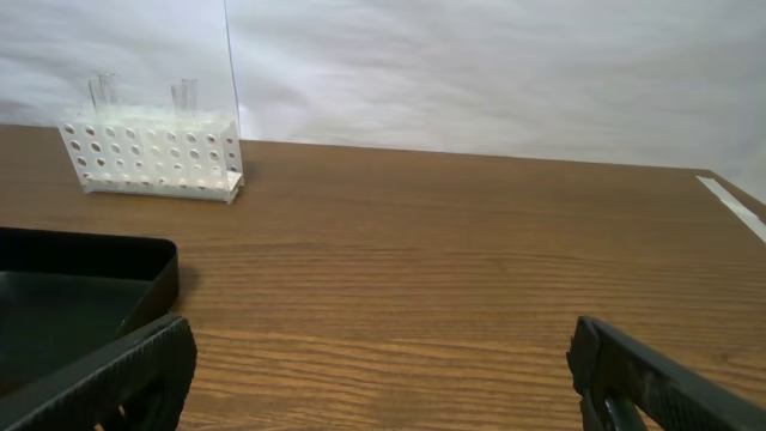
The real width of the white perforated rack is roughly 0.10 m.
Depth-wise, of the black tray and the white perforated rack, the nearer is the black tray.
Along its longest axis, the white perforated rack measures 0.20 m.
A straight line from the black tray near (89,285) to the white perforated rack near (145,150) would be 0.17 m long.
